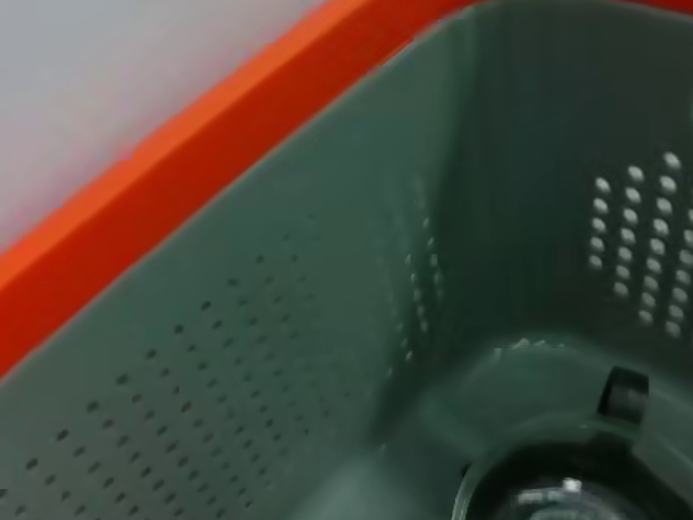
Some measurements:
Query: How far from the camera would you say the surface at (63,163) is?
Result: Close to 0.21 metres.
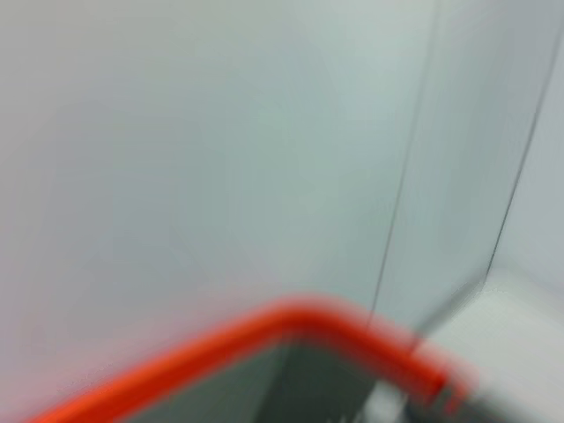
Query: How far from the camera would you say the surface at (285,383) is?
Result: Close to 0.40 metres.
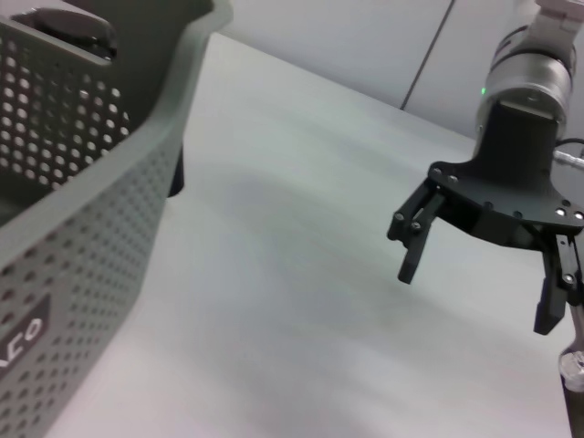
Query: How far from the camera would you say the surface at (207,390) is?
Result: Close to 0.32 metres.
